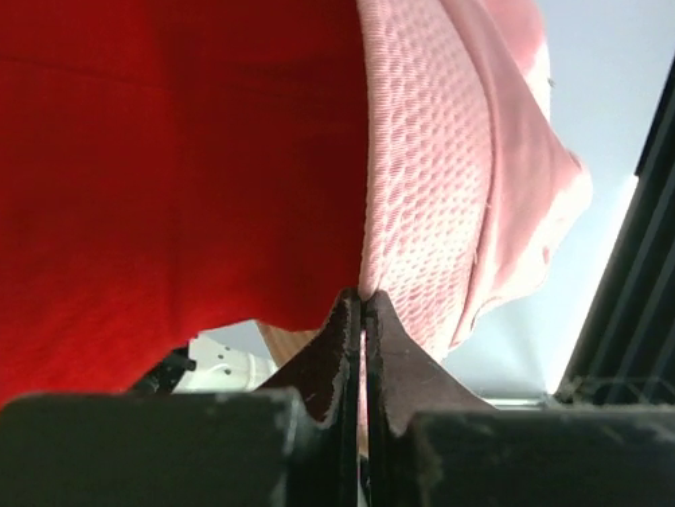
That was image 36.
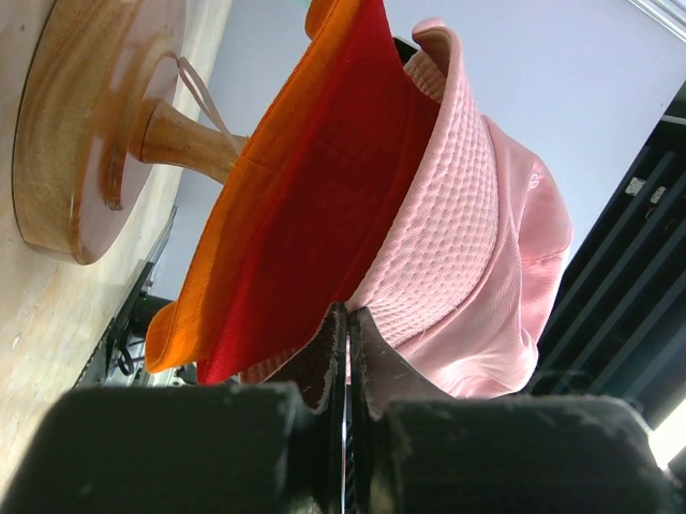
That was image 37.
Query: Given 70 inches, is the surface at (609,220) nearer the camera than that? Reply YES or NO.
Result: NO
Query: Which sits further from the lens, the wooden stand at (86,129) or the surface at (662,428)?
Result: The surface at (662,428)
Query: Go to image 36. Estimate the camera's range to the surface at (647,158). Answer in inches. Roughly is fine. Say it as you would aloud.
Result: One hundred one inches
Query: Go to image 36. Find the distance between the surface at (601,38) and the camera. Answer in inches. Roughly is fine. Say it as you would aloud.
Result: Thirty-five inches
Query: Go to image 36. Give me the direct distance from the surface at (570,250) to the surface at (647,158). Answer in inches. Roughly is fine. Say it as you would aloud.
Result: Seventy-eight inches
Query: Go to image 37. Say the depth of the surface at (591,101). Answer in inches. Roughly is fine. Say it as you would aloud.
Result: Thirty-six inches
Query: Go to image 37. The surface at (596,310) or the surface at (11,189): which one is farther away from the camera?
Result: The surface at (596,310)
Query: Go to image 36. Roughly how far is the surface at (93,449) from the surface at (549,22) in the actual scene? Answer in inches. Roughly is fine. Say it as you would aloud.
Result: Thirty-nine inches
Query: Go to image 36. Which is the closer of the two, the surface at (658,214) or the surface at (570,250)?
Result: The surface at (570,250)
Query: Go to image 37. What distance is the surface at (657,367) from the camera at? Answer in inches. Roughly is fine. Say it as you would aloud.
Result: Eighty-four inches
